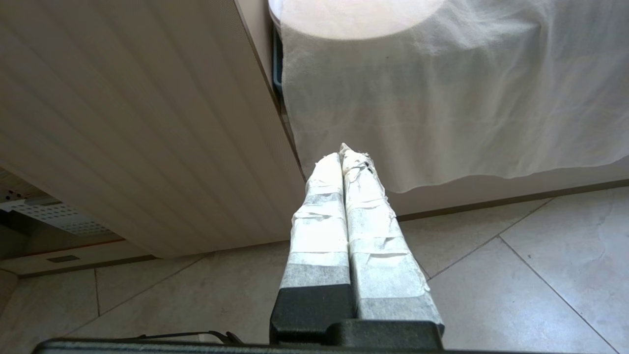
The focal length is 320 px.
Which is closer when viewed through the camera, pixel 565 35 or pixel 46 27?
pixel 46 27

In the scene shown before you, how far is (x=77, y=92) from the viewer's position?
0.346 meters

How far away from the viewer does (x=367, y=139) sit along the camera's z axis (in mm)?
456

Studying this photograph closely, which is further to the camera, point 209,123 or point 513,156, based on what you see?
point 513,156

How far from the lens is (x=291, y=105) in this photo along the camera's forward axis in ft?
1.341

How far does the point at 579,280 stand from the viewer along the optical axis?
59.9cm

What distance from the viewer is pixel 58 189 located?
1.623 ft

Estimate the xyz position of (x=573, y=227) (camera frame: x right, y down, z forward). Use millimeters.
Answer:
(552, 101, 657)

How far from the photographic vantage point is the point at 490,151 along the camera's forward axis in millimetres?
494

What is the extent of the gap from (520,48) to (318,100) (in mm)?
252

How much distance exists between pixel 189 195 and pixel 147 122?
17.5cm

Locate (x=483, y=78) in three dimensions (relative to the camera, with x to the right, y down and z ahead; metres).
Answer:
(0.212, -0.127, 0.389)

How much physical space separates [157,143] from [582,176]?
782 mm

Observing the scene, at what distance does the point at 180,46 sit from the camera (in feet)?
1.023

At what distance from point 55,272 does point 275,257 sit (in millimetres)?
619

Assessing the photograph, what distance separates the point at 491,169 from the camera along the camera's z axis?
20.83 inches

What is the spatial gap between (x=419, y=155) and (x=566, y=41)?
222 mm

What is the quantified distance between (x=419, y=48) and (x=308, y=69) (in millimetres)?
132

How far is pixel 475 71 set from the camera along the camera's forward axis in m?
0.380

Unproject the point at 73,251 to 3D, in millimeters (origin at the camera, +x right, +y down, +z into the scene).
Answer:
(-572, 170, 733)

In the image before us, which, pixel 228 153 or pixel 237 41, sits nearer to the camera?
pixel 237 41

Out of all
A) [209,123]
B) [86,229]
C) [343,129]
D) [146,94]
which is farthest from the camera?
[86,229]

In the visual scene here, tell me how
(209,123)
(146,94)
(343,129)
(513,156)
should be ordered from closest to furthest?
(146,94) → (209,123) → (343,129) → (513,156)
